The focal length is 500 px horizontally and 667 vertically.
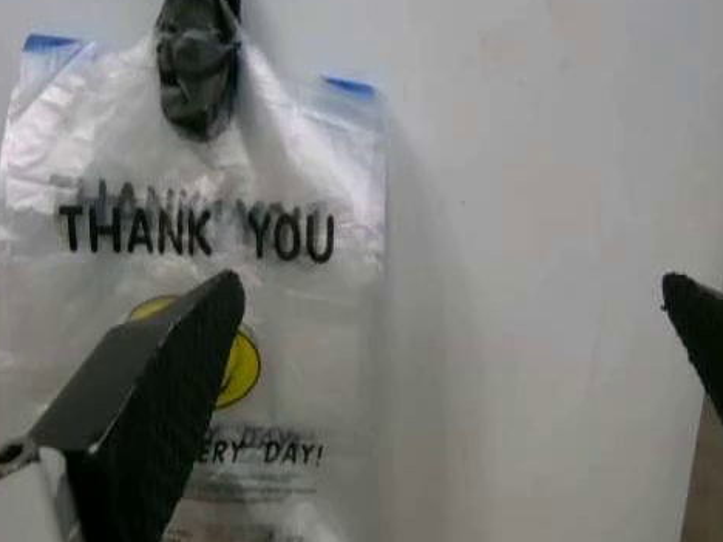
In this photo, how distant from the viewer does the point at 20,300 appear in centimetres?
44.2

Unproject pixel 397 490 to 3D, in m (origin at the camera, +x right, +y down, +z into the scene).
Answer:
(0.037, 0.165, 0.499)

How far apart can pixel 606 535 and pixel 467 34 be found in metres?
0.401

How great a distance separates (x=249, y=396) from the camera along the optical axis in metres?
0.435

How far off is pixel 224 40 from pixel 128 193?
5.03 inches

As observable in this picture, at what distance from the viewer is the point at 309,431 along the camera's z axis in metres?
0.434

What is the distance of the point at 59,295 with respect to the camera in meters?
0.443

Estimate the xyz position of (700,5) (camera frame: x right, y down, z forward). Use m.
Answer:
(0.309, -0.182, 0.433)

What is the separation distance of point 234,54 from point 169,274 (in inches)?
5.88

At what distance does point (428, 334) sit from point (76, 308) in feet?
1.021

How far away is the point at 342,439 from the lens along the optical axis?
0.433 m

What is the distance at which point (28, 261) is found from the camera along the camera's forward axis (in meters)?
0.440

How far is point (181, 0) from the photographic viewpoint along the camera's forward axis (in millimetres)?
429

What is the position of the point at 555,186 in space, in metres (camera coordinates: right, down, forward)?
(0.182, -0.060, 0.458)

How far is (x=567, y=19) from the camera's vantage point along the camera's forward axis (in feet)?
1.441

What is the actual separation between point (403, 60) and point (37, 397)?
0.387 metres

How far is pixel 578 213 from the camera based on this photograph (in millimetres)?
460

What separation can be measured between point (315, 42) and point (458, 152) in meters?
0.148
